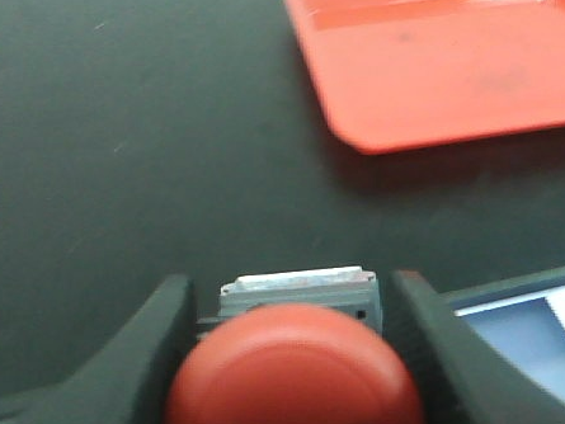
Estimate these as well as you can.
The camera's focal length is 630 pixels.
Which one is deeper in the image, the black counter @ (x=93, y=137) or the red-capped push-button switch @ (x=296, y=397)?
(A) the black counter
(B) the red-capped push-button switch
A
How far into the scene is point (x=14, y=385), counting from the camera?
(A) 124.7 centimetres
(B) 38.3 centimetres
(C) 69.1 centimetres
B
Is the camera more than 25 centimetres away from point (x=104, y=158)?
(A) Yes
(B) No
A
Please tell me the depth of point (x=132, y=38) as seen from the camera.
(A) 30.8 centimetres
(B) 127.4 centimetres
(C) 15.1 centimetres
(D) 62.6 centimetres
D
Say the depth of point (x=264, y=339).
(A) 34.1 centimetres
(B) 9.5 centimetres
(C) 18.0 centimetres
B
What's the range from the camera to point (x=283, y=202)?
(A) 28.1 centimetres
(B) 47.4 centimetres
B
Tell me which of point (x=69, y=22) and point (x=323, y=139) is more distant from the lens.
(A) point (x=323, y=139)
(B) point (x=69, y=22)
B
